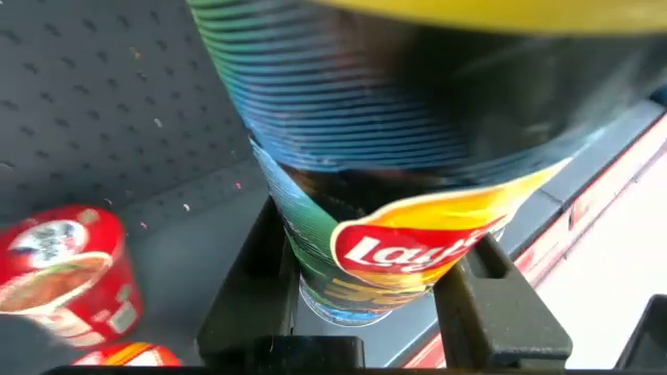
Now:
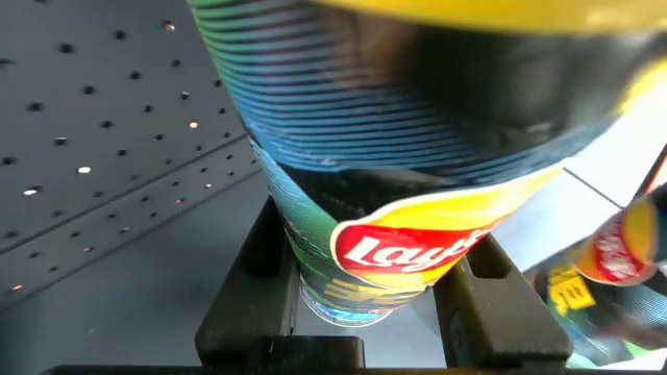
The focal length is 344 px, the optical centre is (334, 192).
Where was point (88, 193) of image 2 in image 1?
[190, 171]
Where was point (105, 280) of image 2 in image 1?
[192, 228]
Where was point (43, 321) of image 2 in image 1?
[159, 245]
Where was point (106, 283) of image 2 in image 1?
[192, 229]
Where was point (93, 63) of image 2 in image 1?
[206, 99]
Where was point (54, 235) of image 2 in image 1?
[170, 195]
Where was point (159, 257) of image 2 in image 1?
[223, 217]
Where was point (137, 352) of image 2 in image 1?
[210, 262]
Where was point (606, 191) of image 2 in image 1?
[548, 195]
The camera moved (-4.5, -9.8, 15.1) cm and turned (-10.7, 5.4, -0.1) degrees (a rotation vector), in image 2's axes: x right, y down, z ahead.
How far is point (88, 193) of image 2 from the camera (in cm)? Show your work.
Match in image 1: (190, 171)
Lens distortion: small
Without the rotation = (190, 171) rotated by (10.7, -5.4, 0.1) degrees = (145, 102)
Shift in y = 102 - 193 = -91 px
Pixels from centre = 102 - 192 = -90 px
Depth = (focal length · move down - pixels from centre · move ahead) / shift = (344 · (-9.8) - (-90) · 15.1) / (-91) = (-3371.2 - (-1359)) / (-91) = -2012.2 / (-91) = 22.1 cm
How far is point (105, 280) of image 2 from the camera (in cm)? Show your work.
Match in image 1: (192, 228)
Lens distortion: small
Without the rotation = (192, 228) rotated by (10.7, -5.4, 0.1) degrees = (153, 163)
Shift in y = 163 - 280 = -117 px
Pixels from centre = 163 - 192 = -29 px
Depth = (focal length · move down - pixels from centre · move ahead) / shift = (344 · (-9.8) - (-29) · 15.1) / (-117) = (-3371.2 - (-437.9)) / (-117) = -2933.3 / (-117) = 25.1 cm
